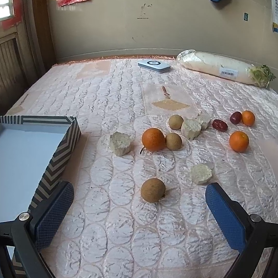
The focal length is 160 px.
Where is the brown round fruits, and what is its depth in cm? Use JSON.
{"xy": [152, 189], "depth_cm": 16.0}
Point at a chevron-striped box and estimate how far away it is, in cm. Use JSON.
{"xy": [58, 147], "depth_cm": 18.0}
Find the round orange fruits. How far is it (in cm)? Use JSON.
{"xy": [153, 139], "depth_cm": 20.9}
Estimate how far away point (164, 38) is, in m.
0.656
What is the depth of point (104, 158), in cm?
21.6
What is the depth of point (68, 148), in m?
0.207
